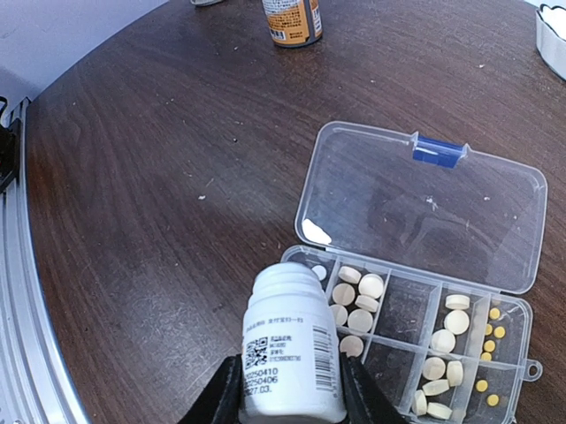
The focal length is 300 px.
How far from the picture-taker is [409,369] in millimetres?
117

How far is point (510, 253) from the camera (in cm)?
13.5

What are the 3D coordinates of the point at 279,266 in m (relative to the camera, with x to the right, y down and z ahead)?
(-0.003, 0.020, 0.107)

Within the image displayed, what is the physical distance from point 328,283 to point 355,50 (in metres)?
0.22

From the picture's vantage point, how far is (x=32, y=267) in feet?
0.65

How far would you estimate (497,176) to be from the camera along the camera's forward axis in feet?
0.52

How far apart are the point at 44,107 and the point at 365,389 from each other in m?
0.56

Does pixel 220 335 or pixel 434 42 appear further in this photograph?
pixel 434 42

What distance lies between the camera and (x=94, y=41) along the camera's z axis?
46.6 centimetres

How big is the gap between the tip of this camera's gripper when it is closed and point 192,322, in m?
0.08

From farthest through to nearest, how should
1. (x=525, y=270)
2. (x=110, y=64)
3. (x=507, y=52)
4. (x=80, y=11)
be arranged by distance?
(x=80, y=11) > (x=110, y=64) > (x=507, y=52) > (x=525, y=270)

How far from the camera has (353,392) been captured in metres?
0.07

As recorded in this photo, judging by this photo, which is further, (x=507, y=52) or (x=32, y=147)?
(x=32, y=147)

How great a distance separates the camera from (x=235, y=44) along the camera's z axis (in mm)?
299

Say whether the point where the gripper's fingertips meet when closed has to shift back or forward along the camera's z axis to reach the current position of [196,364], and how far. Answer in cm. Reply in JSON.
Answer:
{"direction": "forward", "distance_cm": 4.8}

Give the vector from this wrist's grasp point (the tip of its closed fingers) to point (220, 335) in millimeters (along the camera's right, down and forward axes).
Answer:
(-37, 12, 54)

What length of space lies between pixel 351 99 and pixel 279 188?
94 millimetres

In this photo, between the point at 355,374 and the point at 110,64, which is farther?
the point at 110,64

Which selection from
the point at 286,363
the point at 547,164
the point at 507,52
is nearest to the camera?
the point at 286,363

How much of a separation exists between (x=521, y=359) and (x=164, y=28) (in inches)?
21.63

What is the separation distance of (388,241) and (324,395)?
0.10 metres

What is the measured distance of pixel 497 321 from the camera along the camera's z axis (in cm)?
11.8

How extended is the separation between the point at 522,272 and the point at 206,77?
30.3 centimetres

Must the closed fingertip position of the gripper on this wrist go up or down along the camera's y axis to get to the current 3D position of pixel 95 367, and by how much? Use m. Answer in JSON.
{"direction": "down", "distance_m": 0.045}

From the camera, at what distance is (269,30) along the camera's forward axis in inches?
11.92

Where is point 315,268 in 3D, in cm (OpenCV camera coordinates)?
(1.4, 3.0, 14.8)

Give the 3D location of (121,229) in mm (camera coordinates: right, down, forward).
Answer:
(-120, 14, 195)
